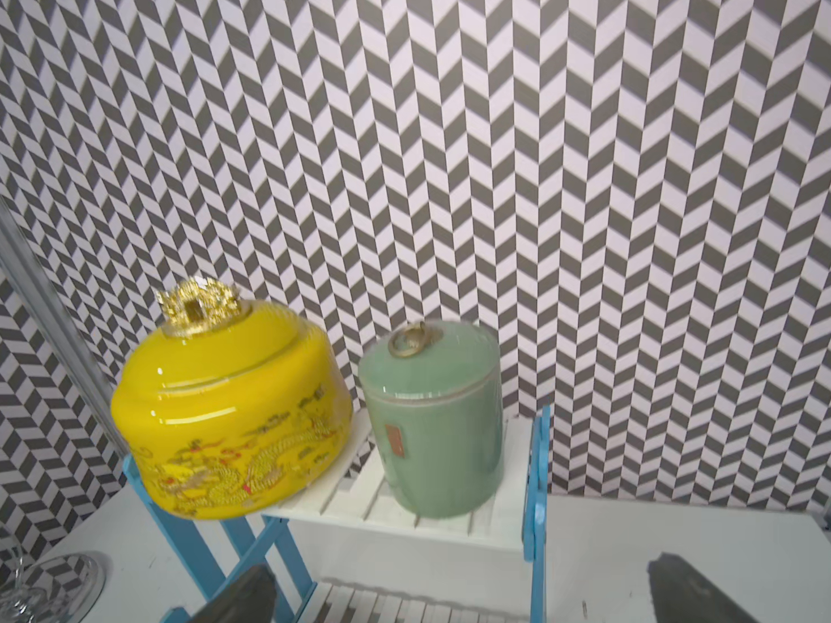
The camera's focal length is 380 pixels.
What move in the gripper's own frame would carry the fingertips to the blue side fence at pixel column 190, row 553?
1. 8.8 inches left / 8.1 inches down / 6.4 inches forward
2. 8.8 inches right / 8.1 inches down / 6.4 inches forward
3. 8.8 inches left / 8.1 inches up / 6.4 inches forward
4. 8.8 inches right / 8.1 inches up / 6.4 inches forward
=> 1
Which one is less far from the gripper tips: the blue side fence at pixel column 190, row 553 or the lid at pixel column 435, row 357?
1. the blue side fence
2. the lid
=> 2
